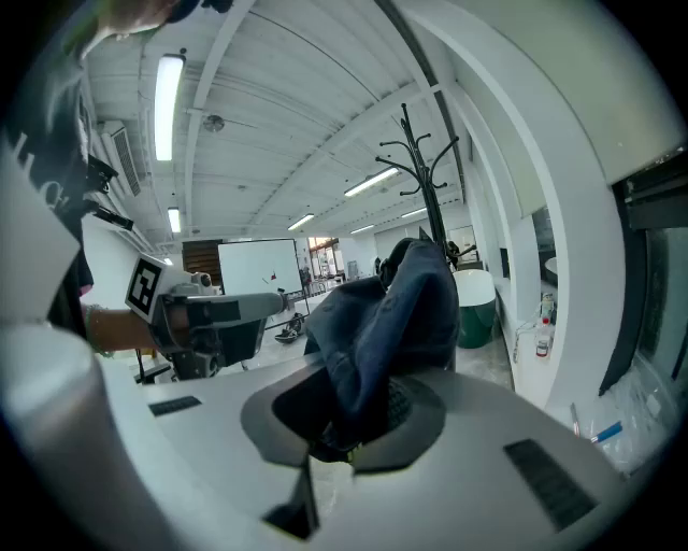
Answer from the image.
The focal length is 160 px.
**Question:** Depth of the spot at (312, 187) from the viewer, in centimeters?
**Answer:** 327.6 centimeters.

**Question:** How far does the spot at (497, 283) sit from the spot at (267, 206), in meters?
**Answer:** 4.923 meters.

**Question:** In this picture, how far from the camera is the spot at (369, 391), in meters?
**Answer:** 0.077 meters.

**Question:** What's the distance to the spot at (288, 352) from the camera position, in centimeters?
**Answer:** 225.4 centimeters.

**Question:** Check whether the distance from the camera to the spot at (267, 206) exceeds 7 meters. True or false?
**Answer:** False.

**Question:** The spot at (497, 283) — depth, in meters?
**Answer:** 2.152 meters.

